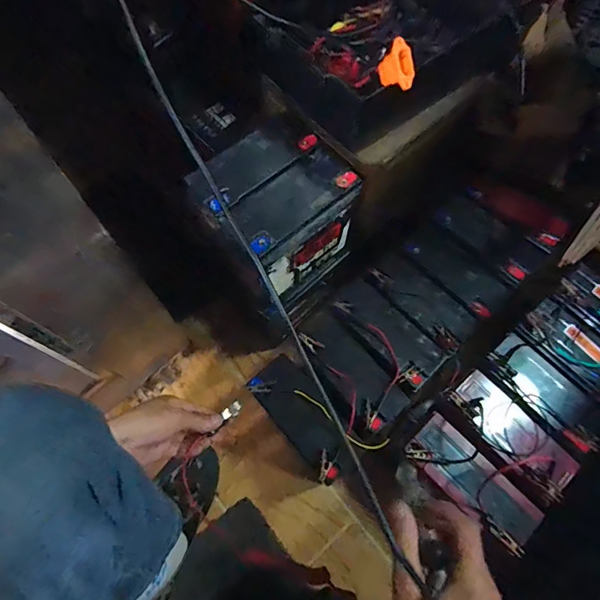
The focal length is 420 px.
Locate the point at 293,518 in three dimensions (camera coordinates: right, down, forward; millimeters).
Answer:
(-11, 355, 681)

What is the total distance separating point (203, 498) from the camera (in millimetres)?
645

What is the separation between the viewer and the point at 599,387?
0.596m

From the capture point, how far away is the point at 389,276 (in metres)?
0.666

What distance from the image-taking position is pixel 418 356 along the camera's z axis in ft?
1.991

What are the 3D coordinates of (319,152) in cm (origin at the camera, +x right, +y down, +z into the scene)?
(2.5, -19.1, 54.5)

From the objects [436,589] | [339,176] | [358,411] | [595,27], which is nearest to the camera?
[436,589]

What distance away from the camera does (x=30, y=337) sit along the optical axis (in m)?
0.452

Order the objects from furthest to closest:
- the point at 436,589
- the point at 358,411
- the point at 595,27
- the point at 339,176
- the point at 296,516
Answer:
the point at 595,27
the point at 296,516
the point at 358,411
the point at 339,176
the point at 436,589

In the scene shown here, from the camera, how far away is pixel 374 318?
64.2cm

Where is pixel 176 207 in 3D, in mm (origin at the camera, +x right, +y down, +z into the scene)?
(-217, -162, 738)

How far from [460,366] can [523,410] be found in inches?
3.84

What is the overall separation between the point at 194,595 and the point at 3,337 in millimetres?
504

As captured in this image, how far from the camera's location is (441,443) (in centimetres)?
56.3

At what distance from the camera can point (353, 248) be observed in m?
0.683

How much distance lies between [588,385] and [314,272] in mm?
423

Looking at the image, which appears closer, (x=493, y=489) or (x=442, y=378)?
(x=493, y=489)

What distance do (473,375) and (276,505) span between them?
14.82 inches

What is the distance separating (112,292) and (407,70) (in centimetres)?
55.9

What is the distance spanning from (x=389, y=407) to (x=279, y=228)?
29.7 cm

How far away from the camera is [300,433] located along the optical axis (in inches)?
23.38

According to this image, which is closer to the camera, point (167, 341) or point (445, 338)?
point (445, 338)

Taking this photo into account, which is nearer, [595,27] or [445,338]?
[445,338]
